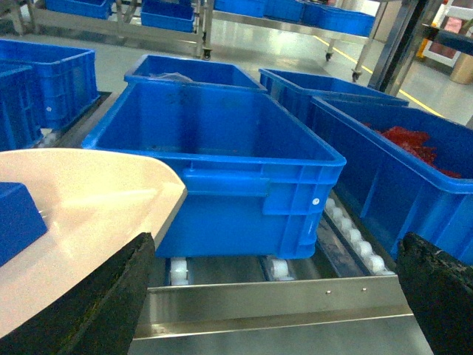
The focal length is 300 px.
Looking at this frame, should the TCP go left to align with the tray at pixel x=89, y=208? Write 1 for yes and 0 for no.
1
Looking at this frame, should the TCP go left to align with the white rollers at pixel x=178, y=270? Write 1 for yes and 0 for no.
1
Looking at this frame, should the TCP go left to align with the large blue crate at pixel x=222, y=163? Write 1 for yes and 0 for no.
1
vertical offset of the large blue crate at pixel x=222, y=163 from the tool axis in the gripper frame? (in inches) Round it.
Move 3 in down.
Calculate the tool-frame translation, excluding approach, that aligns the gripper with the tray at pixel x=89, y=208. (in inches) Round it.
Shift 6 in left and 3 in down.
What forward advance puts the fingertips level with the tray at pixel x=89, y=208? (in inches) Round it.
6 in or so.
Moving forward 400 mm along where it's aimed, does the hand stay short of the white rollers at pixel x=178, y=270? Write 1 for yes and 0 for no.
0
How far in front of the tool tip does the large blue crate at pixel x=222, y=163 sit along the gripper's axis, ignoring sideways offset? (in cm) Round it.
Looks like 22 cm.
